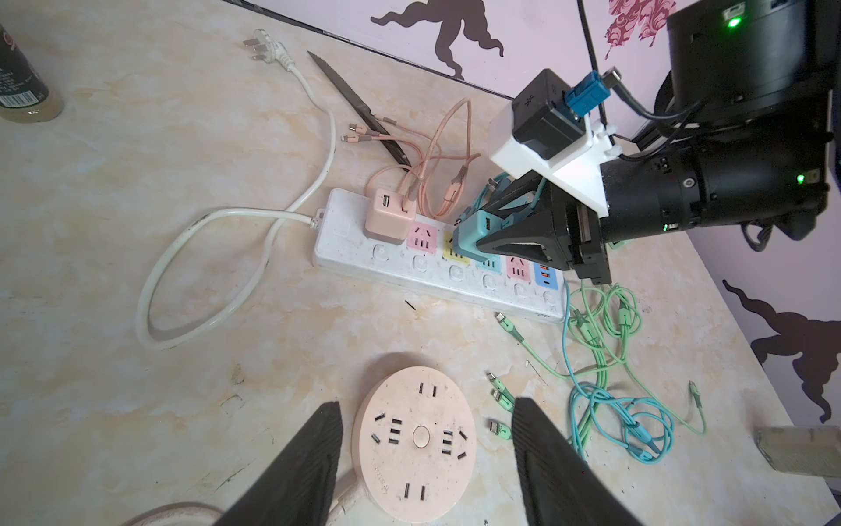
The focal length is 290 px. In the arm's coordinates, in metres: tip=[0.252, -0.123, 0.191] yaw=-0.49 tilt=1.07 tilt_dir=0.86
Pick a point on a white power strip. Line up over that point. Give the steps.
White power strip: pixel (518, 289)
Going straight down, the gripper lands at: (341, 435)
Gap right in the picture ~ 0.177 m
Gap up in the picture ~ 0.136 m
Picture right, in the arm's axes = (cos(yaw), sin(yaw)) = (cos(-0.49), sin(-0.49)) = (0.882, -0.471)
Picture up, in the arm's axes = (-sin(yaw), cos(yaw)) = (0.471, 0.882)
Move = gap right * picture right + gap up * picture up = 0.177 * (0.882, -0.471) + 0.136 * (0.471, 0.882) = (0.220, 0.037) m
New position = tip + move = (0.252, -0.123) + (0.220, 0.037) = (0.472, -0.086) m
Length of the move = sqrt(0.220**2 + 0.037**2) = 0.223 m
Lined up to begin with (within 0.02 m)? 0.223 >= 0.02, so no
